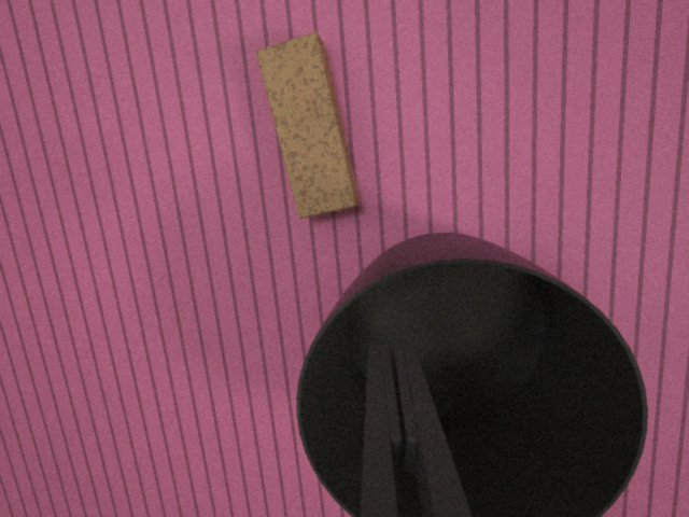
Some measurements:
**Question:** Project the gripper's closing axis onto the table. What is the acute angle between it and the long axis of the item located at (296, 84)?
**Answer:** Approx. 76°.

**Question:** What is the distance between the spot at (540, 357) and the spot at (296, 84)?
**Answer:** Approx. 18 centimetres.

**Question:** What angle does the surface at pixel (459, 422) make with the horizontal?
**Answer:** Approx. 83°.

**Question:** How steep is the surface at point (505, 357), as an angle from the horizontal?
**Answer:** Approx. 0°.

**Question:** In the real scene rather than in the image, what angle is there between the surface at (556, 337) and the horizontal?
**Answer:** Approx. 84°.

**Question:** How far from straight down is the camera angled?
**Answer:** Approx. 16°.

